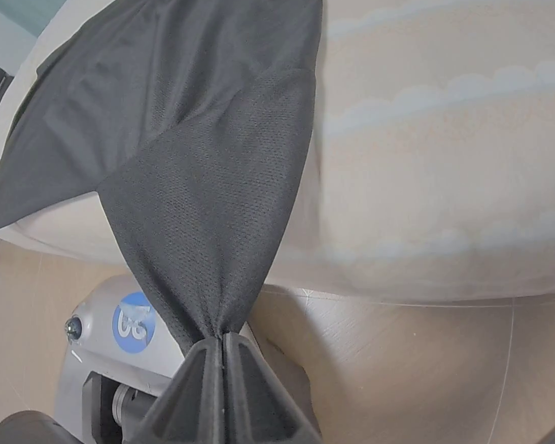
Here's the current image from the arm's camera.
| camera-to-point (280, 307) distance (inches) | 21.5 |
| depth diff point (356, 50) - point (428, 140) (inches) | 1.0 |
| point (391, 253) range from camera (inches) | 5.4 |
